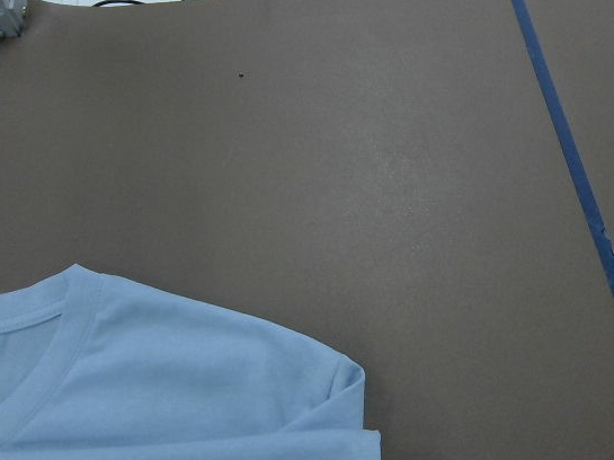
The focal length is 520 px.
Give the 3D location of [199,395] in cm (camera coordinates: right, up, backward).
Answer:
(-5.7, -8.8, -28.3)

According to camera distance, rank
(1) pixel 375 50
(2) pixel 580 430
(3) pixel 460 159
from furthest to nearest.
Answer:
(1) pixel 375 50 → (3) pixel 460 159 → (2) pixel 580 430

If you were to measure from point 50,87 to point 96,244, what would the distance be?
0.131m

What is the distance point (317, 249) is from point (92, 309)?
134 millimetres

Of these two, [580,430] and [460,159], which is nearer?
[580,430]

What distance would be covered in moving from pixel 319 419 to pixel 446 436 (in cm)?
6.7

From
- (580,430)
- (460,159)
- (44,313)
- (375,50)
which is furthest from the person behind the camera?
(375,50)

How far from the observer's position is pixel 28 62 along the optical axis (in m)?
0.381

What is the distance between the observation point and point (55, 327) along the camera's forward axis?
30.1 cm

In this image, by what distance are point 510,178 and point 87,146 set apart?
0.918 feet

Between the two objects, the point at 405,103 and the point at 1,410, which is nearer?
the point at 1,410

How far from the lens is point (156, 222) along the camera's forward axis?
32.7 centimetres

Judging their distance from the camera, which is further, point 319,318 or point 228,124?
point 228,124

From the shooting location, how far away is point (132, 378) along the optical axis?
28.8cm

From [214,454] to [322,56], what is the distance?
271 millimetres

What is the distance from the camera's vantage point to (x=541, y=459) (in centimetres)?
26.5

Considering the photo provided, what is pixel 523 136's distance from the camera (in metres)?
0.346

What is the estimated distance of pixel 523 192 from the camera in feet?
1.079

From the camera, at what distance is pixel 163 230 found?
32.4 cm

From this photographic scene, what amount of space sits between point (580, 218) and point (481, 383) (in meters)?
0.125

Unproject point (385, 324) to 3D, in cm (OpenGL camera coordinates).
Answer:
(4.5, -5.4, -29.6)

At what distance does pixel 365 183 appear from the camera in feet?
1.097

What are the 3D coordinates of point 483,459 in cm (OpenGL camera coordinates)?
(9.1, -11.8, -26.6)
